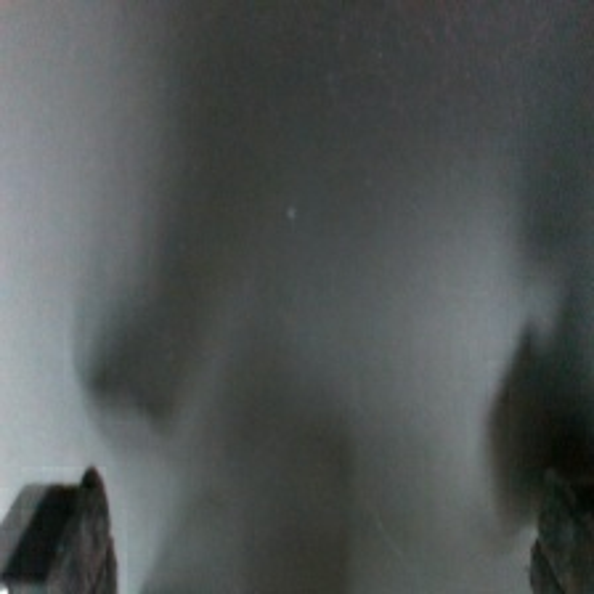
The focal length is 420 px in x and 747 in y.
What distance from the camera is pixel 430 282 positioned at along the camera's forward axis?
0.067m

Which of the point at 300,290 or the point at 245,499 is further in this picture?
the point at 245,499

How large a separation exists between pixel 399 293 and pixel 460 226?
1.1 cm

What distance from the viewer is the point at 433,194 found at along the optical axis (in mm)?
62

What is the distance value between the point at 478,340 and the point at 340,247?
0.026m

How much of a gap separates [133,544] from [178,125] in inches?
2.52

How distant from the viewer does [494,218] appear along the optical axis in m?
0.062

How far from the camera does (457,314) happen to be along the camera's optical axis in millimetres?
69

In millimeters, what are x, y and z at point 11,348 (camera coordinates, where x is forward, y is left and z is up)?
(78, 54, -6)

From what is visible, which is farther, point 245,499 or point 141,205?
point 245,499

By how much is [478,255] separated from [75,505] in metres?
0.069

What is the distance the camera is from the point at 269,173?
0.062 m

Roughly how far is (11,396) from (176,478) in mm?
33

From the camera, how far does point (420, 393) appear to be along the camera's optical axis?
7.6 centimetres

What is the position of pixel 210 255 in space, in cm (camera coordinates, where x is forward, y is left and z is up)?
(6.8, 1.5, 0.3)

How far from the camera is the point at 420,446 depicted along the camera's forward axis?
8.1cm

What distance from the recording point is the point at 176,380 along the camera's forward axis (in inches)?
3.09

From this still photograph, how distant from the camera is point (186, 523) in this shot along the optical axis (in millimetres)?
94

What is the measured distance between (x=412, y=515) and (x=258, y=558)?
0.035m

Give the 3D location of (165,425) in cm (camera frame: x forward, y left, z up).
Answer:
(8.3, 2.7, -1.5)
